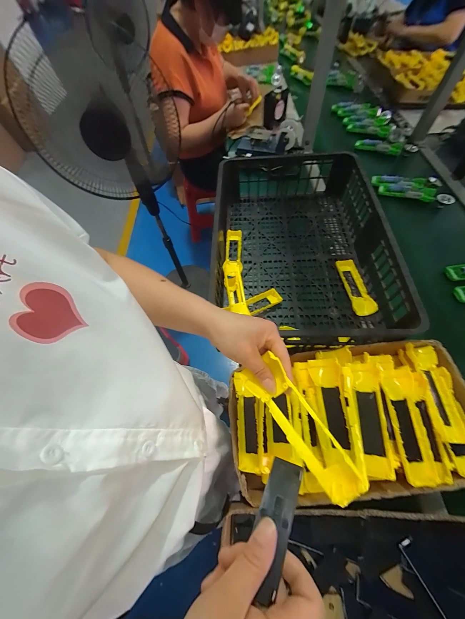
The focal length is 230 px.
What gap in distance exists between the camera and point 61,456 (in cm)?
15.2

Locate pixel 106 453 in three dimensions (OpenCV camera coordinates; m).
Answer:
(-0.096, 0.110, 0.172)

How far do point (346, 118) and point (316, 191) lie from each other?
1.918ft

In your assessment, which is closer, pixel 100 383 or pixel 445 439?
pixel 100 383

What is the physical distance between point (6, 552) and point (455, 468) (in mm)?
549

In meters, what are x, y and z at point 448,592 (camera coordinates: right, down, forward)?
(0.318, 0.417, 0.333)

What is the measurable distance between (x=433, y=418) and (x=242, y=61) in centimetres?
236.3

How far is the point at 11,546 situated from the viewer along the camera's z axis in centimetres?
12.8

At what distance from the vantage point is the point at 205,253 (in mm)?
1845

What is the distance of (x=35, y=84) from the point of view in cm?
67.4

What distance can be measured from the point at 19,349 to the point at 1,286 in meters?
0.05

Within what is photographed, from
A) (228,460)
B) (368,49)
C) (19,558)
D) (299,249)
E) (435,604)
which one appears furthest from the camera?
(368,49)

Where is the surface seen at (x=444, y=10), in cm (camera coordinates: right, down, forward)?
(135.9, -192.2, 145.4)

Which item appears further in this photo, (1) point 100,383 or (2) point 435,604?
(2) point 435,604

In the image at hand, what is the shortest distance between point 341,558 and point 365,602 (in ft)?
0.17

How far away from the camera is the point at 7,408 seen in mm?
140

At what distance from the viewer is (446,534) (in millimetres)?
363

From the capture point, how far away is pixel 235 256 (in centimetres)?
68.9

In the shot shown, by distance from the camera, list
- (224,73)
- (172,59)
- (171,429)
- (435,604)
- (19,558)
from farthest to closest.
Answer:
(224,73) > (172,59) > (435,604) > (171,429) > (19,558)

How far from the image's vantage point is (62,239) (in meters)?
0.20

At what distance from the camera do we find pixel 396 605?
337 millimetres

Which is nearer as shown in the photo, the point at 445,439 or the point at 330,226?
the point at 445,439

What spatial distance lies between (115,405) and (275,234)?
0.67 metres
